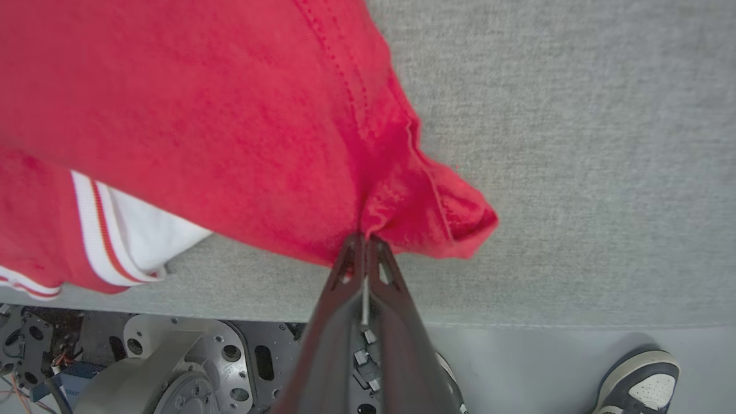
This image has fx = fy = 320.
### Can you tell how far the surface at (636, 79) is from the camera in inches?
about 4.0 inches

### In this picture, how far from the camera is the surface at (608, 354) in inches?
about 19.9 inches

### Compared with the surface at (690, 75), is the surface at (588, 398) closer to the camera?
no

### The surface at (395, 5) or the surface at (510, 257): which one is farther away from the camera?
the surface at (510, 257)

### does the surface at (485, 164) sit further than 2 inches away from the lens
yes

